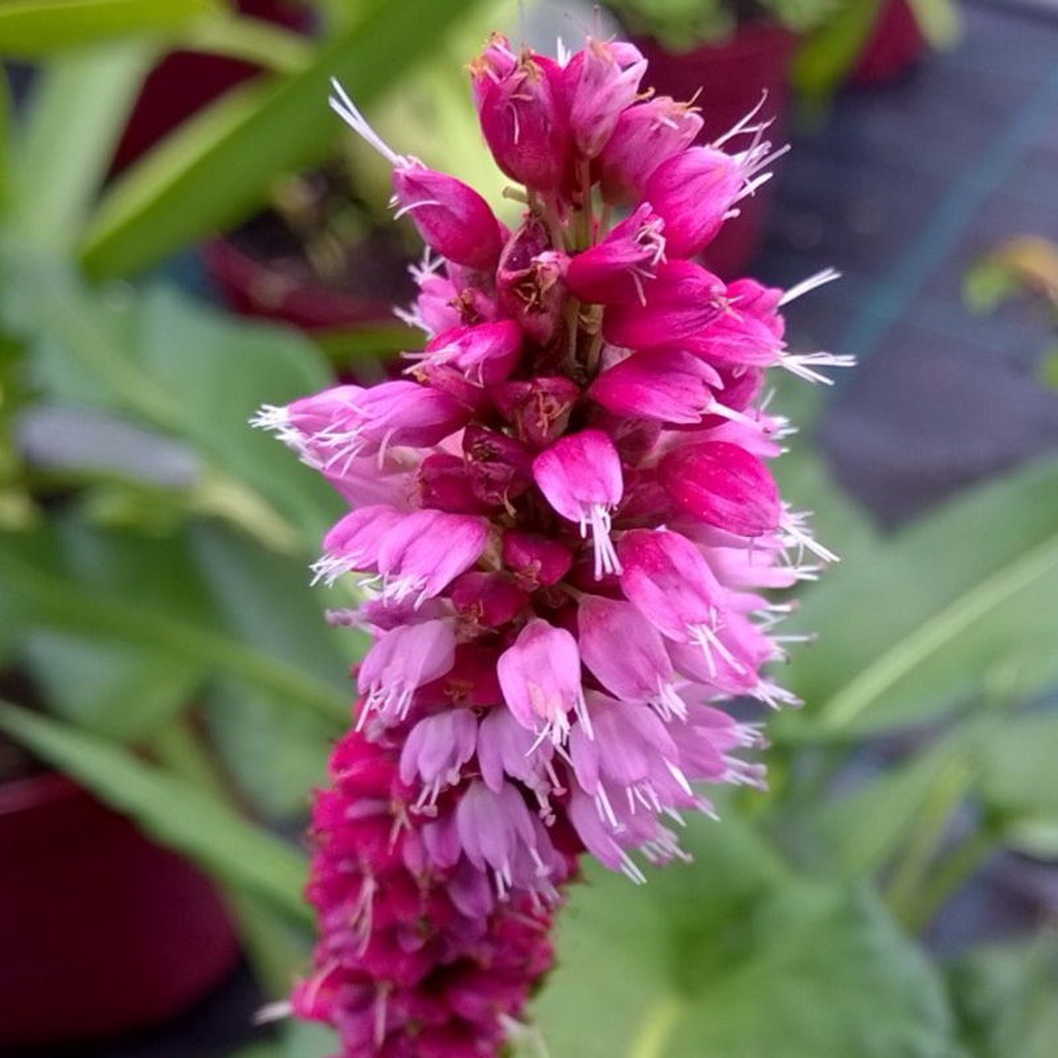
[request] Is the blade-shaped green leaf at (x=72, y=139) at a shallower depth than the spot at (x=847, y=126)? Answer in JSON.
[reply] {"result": true}
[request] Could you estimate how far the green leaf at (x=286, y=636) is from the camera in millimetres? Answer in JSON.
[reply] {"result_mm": 264}
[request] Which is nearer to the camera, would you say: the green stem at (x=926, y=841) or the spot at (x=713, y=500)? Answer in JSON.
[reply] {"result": "spot at (x=713, y=500)"}
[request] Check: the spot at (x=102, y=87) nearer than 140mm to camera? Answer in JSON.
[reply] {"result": false}
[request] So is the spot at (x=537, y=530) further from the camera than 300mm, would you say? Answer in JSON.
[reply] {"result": false}
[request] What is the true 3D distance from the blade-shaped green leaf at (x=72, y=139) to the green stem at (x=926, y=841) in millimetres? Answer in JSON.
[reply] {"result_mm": 158}
